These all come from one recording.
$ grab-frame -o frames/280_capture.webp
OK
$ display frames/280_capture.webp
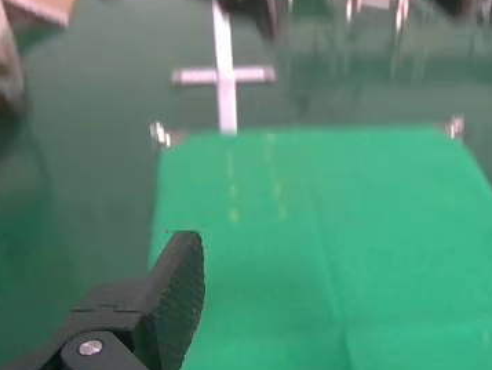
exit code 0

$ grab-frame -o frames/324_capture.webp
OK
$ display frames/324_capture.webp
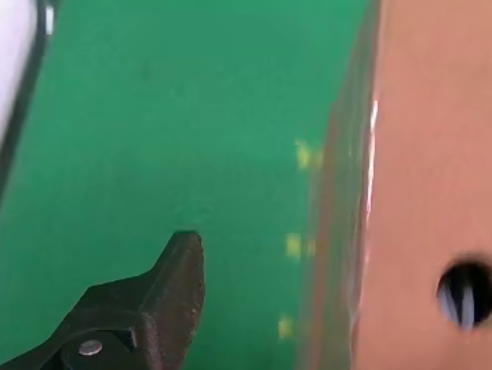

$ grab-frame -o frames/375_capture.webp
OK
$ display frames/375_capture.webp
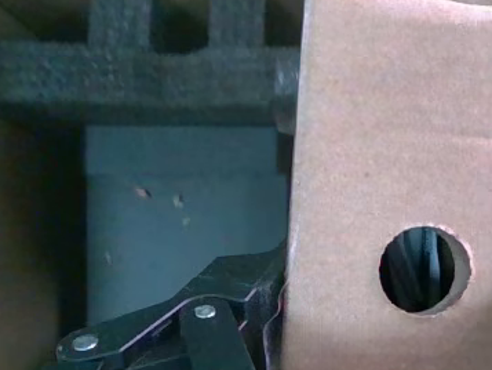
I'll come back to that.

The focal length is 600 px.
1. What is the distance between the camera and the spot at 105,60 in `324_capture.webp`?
It's 43 cm away.
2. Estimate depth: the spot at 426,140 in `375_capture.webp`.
The camera is 13 cm from the spot at 426,140 in `375_capture.webp`.
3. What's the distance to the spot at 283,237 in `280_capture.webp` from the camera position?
Estimated at 91 cm.
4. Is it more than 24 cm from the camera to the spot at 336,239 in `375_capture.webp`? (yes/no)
no
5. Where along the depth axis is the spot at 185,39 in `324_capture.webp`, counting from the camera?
It's 43 cm away.
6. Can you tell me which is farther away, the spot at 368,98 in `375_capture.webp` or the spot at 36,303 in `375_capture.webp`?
Looks like the spot at 36,303 in `375_capture.webp`.
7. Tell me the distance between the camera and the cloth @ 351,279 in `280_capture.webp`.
Maybe 81 cm.
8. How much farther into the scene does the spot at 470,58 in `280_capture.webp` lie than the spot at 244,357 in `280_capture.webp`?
206 cm, approximately.
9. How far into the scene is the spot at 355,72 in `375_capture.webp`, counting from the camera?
Somewhere near 13 cm.
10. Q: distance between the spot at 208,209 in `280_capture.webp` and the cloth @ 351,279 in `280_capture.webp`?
approx 28 cm
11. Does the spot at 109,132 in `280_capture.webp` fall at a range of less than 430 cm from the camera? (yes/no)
yes
